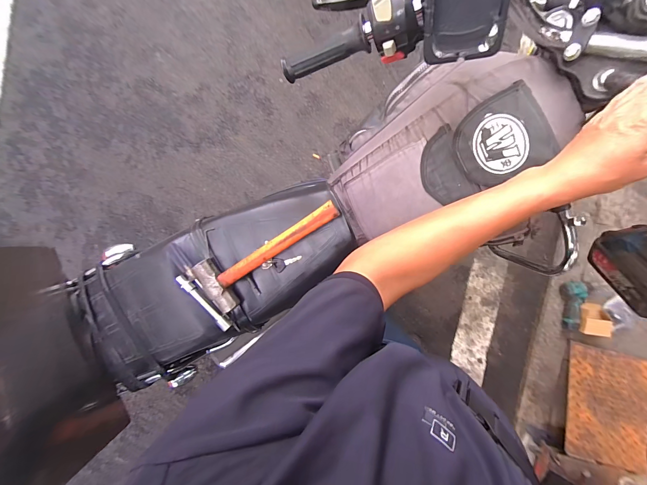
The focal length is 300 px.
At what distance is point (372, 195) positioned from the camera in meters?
0.534

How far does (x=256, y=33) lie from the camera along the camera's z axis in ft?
4.338

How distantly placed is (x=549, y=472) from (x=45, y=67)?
2661 millimetres

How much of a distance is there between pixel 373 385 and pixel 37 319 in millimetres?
753

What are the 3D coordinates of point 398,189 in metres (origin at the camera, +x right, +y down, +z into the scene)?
(0.127, -0.090, 0.502)

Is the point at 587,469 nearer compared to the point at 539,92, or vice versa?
the point at 539,92

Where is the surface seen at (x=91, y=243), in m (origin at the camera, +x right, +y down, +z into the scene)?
(-1.038, 0.006, 1.320)

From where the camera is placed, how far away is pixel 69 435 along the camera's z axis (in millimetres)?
662

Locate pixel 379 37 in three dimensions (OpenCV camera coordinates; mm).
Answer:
(66, -243, 350)

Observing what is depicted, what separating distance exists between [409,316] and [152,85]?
5.139ft

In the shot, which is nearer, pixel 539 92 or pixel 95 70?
pixel 539 92

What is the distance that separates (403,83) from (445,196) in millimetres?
215

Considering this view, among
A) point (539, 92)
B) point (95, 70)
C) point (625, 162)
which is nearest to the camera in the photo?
point (625, 162)

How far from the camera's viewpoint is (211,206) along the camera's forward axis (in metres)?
1.391

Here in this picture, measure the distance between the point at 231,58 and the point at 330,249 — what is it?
3.889 feet

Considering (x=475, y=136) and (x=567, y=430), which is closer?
(x=475, y=136)

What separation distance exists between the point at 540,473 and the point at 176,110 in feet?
6.934

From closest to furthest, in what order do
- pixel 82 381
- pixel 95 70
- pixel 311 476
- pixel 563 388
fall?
pixel 311 476 < pixel 82 381 < pixel 563 388 < pixel 95 70

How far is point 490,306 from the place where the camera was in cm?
130.3

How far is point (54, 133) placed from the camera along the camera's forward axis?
1352 mm

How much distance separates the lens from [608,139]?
0.295 metres

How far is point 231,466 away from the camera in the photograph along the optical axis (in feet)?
0.478

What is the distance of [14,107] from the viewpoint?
1294 mm
